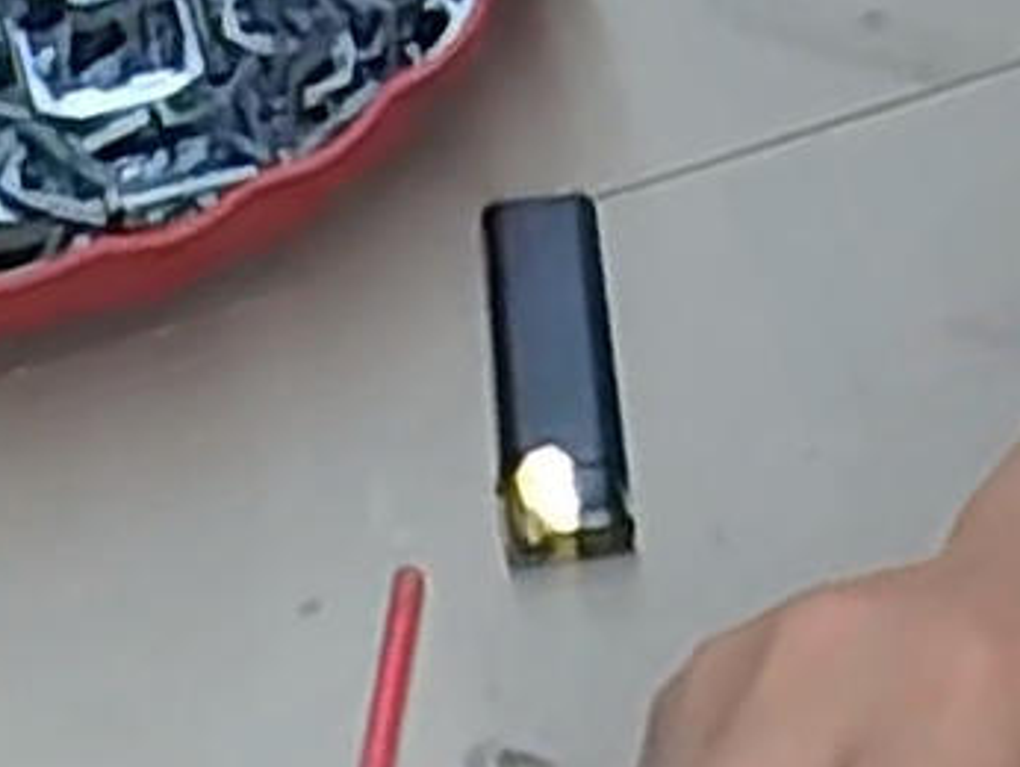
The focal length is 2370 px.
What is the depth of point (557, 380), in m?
0.451
